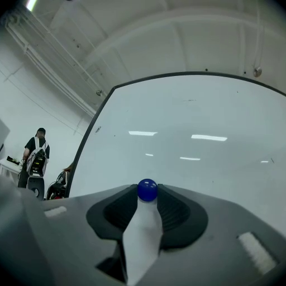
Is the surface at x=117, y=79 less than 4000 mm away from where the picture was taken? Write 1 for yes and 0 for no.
1
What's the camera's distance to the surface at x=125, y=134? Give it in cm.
About 15.2 cm
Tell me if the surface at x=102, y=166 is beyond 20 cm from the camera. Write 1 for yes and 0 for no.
0
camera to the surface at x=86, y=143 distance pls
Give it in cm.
About 18.8 cm
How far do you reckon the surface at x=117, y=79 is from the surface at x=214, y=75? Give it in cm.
About 270.9 cm
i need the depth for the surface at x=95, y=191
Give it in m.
About 0.121 m
